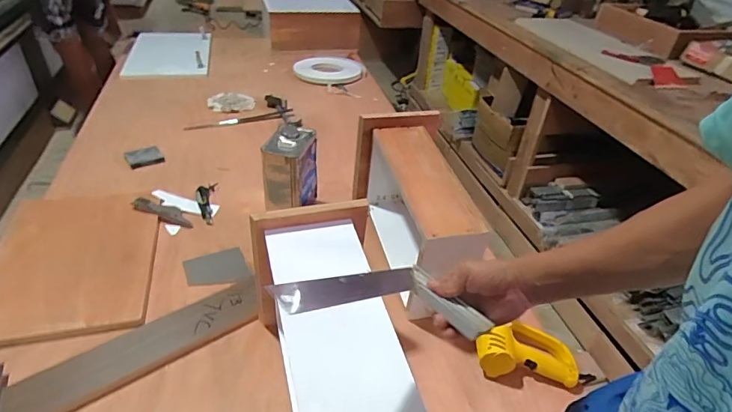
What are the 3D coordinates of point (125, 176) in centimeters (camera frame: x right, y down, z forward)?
(-74.2, -9.1, 137.5)

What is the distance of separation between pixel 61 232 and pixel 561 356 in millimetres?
1316

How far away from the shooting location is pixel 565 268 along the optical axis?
504 millimetres

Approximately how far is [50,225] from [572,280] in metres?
1.329

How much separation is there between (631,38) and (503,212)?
0.783 m

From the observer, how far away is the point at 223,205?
131.0 centimetres

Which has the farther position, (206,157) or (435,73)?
(435,73)

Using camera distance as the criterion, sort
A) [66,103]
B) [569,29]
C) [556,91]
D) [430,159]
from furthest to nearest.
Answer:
1. [66,103]
2. [569,29]
3. [556,91]
4. [430,159]

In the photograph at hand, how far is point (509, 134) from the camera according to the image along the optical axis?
1880 millimetres

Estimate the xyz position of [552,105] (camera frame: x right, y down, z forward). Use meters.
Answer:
(0.649, -0.350, 1.551)

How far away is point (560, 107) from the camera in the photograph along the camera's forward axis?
1562 mm

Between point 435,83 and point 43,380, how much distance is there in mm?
2282

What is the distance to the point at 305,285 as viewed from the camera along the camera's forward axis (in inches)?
18.70

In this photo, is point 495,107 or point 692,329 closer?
point 692,329

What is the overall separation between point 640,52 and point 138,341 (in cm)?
168.6

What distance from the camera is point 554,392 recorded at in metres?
0.896

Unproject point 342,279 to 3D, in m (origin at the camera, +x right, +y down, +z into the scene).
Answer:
(-0.027, 0.084, 0.515)

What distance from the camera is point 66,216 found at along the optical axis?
1258 millimetres

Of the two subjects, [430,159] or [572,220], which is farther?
[572,220]

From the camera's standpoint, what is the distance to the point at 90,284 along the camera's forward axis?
1.264 metres

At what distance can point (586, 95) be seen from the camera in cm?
132.2

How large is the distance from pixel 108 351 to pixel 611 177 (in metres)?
1.704

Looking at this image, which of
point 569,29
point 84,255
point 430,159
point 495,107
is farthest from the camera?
point 495,107
